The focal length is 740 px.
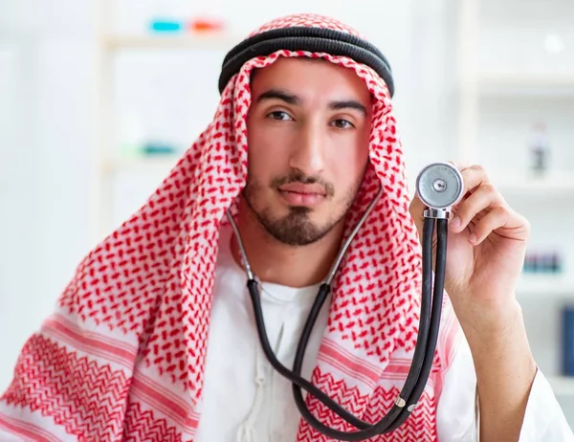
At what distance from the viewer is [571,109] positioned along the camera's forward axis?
3488 millimetres

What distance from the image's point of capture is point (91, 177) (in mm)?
3406

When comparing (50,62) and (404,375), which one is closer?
(404,375)

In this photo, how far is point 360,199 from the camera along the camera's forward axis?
1756 mm

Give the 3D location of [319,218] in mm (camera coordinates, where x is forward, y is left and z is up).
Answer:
(1642, -71, 5)

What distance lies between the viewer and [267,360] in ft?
5.38

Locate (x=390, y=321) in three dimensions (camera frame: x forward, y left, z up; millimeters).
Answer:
(1546, -216, -210)

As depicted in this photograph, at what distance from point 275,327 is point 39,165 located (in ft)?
7.13

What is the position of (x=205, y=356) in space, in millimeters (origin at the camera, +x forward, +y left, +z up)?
(1620, 178, -295)

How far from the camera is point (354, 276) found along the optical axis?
162 cm

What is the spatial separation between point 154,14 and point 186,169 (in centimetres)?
193

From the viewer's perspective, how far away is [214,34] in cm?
315

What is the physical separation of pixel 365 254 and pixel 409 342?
0.23m

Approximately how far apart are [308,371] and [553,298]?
225cm

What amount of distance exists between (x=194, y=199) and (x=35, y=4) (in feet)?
7.44

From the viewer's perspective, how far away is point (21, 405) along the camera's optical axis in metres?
1.59

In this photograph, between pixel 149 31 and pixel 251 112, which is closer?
pixel 251 112

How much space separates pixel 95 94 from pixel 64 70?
1.42ft

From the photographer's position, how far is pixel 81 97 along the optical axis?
11.3ft

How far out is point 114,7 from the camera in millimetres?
3320
